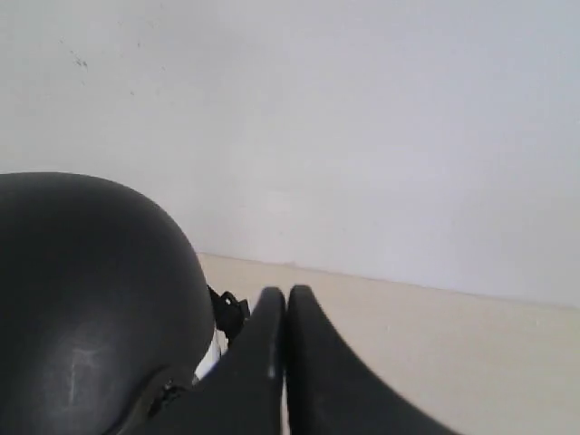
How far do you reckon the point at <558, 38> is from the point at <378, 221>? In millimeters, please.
314 millimeters
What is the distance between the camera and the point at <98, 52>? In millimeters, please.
605 millimeters
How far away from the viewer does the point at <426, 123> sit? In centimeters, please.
55.1 centimeters
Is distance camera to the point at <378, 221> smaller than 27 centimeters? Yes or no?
no
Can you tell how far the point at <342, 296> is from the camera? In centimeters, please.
69.9 centimeters
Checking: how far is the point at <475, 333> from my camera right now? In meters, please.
0.631 meters
